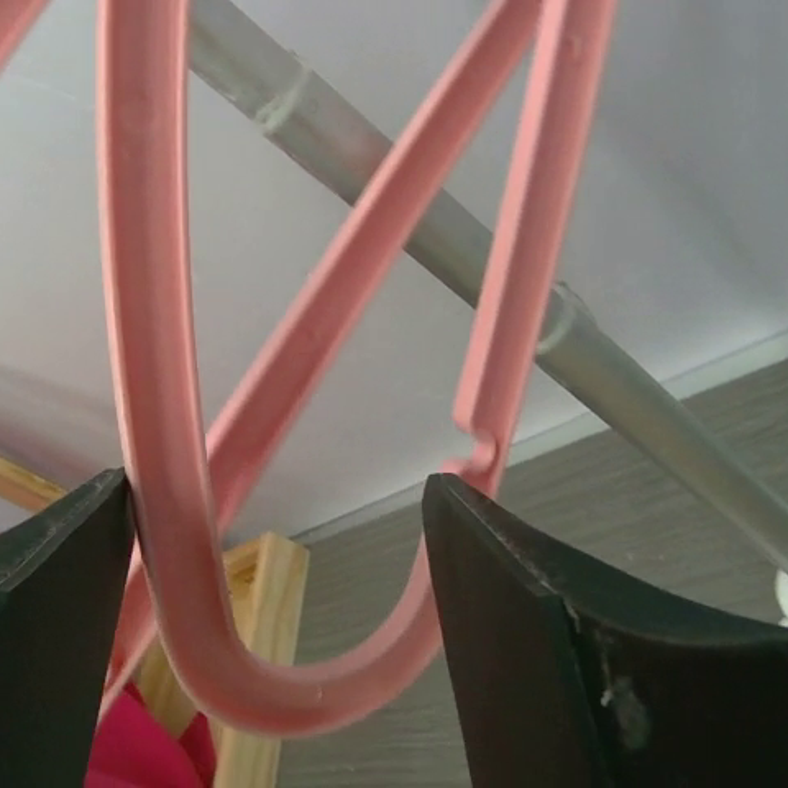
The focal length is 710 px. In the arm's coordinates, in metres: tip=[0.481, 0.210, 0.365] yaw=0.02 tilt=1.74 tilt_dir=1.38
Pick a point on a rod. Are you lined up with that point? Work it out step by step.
Rod: at (311, 122)
Going straight down, the gripper lands at: (275, 488)
Offset right in the image: about 0.047 m
Offset up in the image: about 0.091 m
Image right, in the arm's axes = (cos(yaw), sin(yaw)) = (cos(0.02), sin(0.02)) = (1.000, 0.020)
Image up, in the arm's axes = (-sin(yaw), cos(yaw)) = (-0.020, 1.000)
Move = offset right * image right + offset up * image up = 0.047 * (1.000, 0.020) + 0.091 * (-0.020, 1.000) = (0.045, 0.092) m
Goal = tip + move = (0.481, 0.210) + (0.045, 0.092) = (0.526, 0.302) m
Length of the move = sqrt(0.045^2 + 0.092^2) = 0.102 m
Lined up (within 0.02 m)? 0.102 >= 0.02, so no
